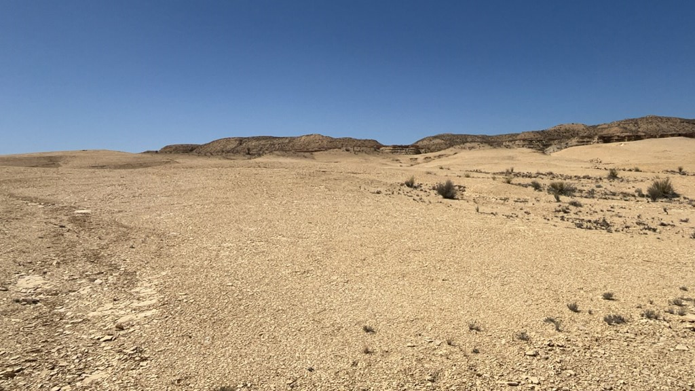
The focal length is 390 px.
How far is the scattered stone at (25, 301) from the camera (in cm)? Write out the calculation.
Edges: (13, 301), (39, 300)
Physical size ≈ 40.1 cm
Size in the image = √((39 − 13)² + (301 − 300)²) = 26 px
Depth = focal length × physical size / size in the image = 390 × 40.1 / 26 = 601.5 cm
